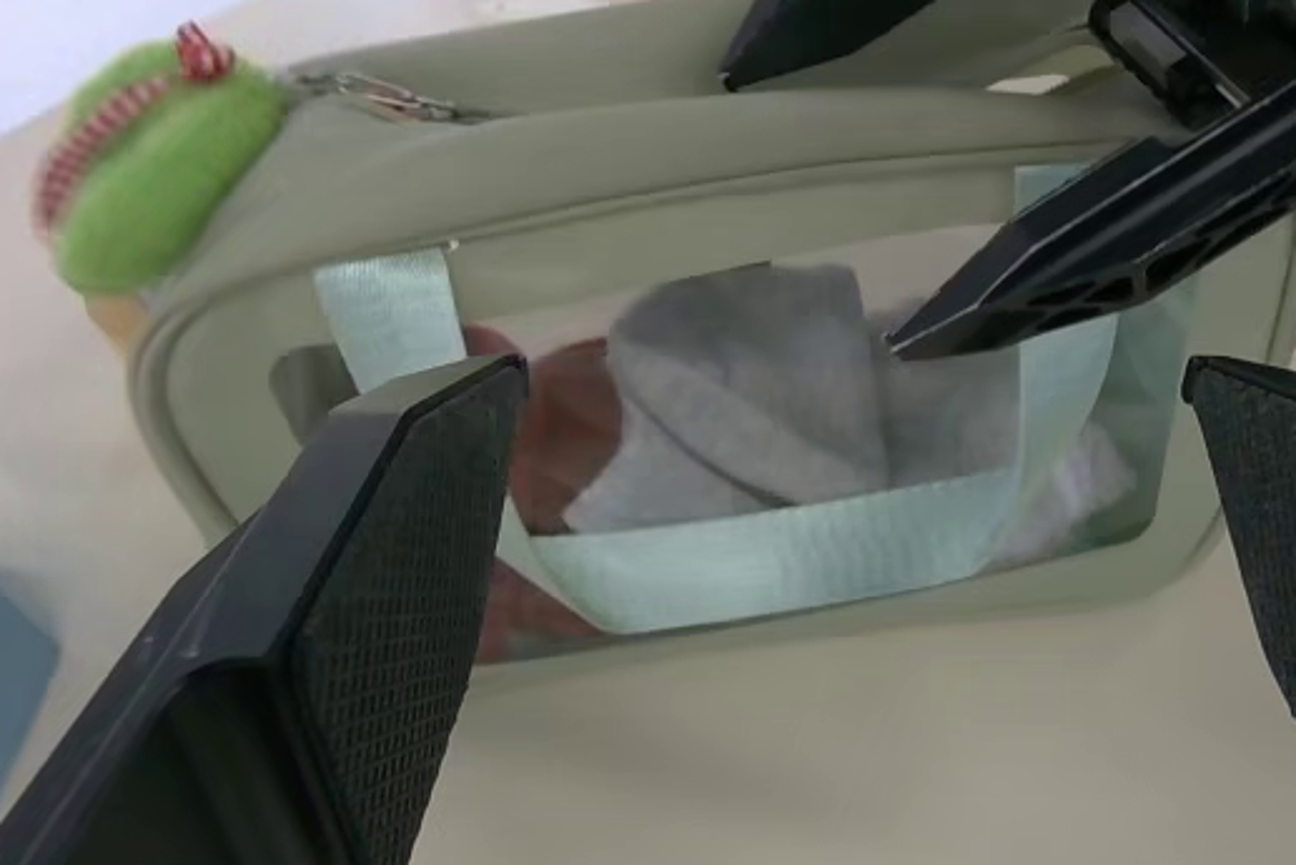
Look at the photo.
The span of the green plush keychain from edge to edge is 5.7 centimetres.
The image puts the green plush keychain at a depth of 19.3 centimetres.
